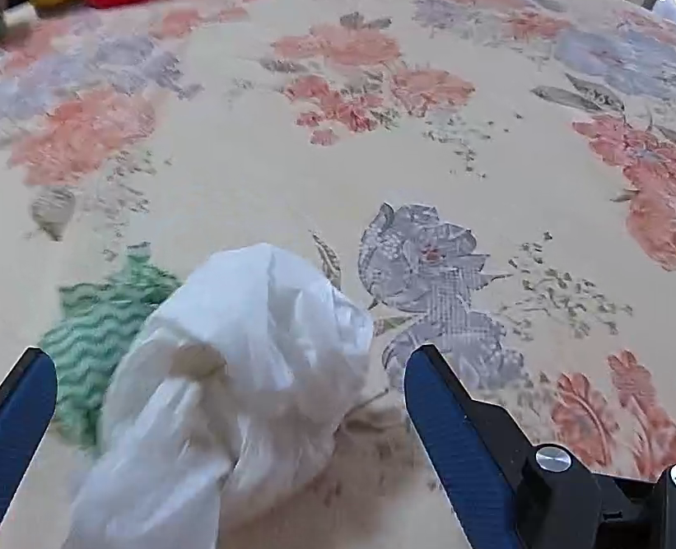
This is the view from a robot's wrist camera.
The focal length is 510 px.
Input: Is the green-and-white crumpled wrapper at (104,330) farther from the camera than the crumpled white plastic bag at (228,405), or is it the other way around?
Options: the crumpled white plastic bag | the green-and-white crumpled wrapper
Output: the green-and-white crumpled wrapper
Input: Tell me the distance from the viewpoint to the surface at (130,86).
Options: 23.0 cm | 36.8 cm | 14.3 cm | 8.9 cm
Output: 36.8 cm
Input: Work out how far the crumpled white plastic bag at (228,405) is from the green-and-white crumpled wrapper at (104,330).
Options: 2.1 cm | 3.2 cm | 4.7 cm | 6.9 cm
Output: 6.9 cm
